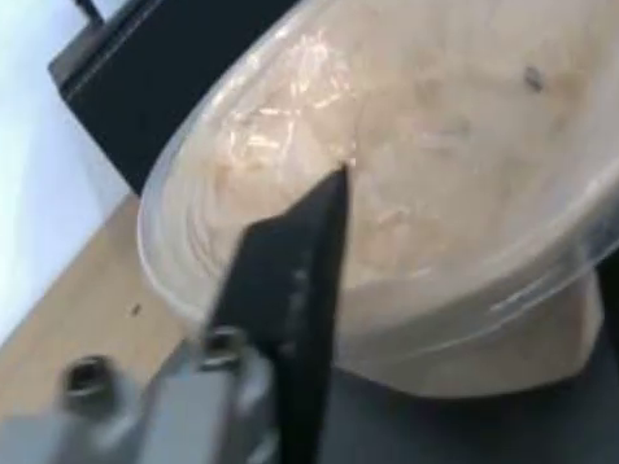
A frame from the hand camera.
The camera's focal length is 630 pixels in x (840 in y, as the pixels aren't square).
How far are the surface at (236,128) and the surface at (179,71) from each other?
19.6 cm
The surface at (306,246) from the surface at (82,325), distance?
36.6 cm
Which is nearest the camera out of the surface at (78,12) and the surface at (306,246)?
The surface at (306,246)
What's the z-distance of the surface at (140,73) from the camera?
38.9 cm
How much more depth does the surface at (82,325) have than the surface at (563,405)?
27.7 cm
